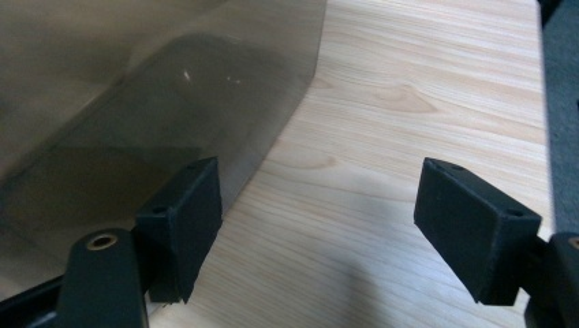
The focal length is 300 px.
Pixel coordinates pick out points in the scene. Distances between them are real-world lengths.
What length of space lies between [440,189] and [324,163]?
7.8 centimetres

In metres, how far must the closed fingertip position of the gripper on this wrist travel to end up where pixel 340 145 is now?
0.063

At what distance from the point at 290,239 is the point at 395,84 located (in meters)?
0.128

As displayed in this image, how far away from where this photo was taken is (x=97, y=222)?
0.438 feet

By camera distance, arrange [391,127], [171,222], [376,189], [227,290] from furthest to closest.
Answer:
[391,127] > [376,189] > [227,290] > [171,222]

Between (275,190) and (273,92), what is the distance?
74 mm

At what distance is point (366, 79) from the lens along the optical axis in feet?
0.659

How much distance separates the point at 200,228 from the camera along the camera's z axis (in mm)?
82

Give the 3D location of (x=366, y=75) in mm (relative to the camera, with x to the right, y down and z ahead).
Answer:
(53, -60, 203)

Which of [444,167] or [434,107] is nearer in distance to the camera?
[444,167]

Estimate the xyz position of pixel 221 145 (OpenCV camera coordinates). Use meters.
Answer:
(-0.039, -0.010, 0.171)

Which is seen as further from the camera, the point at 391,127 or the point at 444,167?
the point at 391,127

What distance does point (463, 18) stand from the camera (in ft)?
0.791

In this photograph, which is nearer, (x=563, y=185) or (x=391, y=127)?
(x=391, y=127)

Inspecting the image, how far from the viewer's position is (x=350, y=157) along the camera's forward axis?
164 millimetres

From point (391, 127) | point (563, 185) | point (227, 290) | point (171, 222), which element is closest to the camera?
point (171, 222)

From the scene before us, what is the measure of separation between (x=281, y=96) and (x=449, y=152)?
105 mm

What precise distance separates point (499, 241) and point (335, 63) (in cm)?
17.1

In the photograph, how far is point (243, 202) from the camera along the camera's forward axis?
0.490 feet

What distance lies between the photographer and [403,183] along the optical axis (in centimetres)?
15.3

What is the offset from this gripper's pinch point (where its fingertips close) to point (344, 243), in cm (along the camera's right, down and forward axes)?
(1.7, 3.0, 2.3)

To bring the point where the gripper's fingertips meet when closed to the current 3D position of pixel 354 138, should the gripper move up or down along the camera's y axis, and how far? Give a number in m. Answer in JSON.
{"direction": "up", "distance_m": 0.021}

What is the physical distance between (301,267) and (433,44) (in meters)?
0.193

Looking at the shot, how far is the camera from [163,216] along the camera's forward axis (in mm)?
65

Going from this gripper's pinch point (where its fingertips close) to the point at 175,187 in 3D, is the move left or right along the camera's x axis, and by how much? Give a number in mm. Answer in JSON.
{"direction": "left", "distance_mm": 38}

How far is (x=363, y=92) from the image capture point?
194 millimetres

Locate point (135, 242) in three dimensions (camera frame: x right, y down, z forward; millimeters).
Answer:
(-34, 18, 66)
